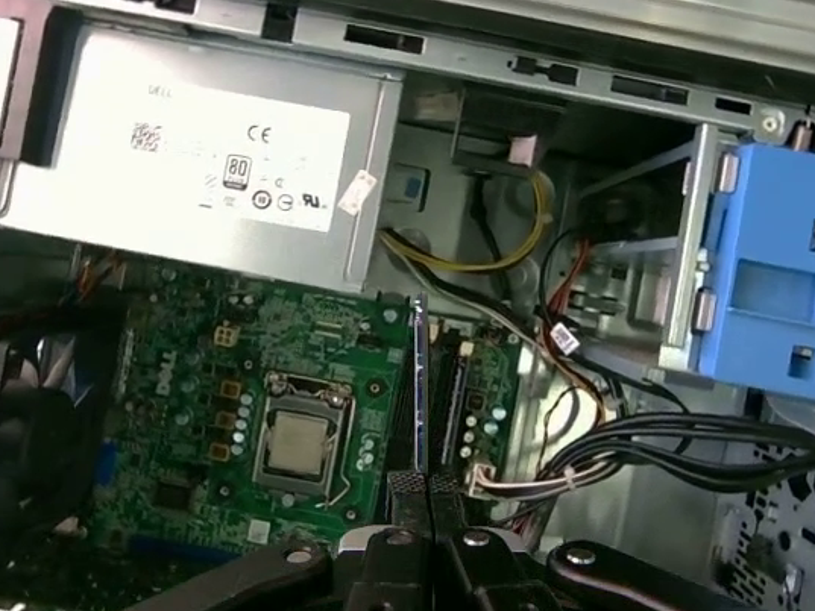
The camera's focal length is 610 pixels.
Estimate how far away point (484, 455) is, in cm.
34.2
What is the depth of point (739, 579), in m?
0.349
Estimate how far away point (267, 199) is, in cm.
21.0
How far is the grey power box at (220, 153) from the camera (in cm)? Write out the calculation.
Physical size ≈ 11.5 cm
Edge pixels: (61, 123), (380, 183)
Apparent size = √((380 - 61)² + (183 - 123)²) = 325 px
Distance from the camera = focal length · physical size / apparent size = 610 · 11.5 / 325 = 21.6 cm
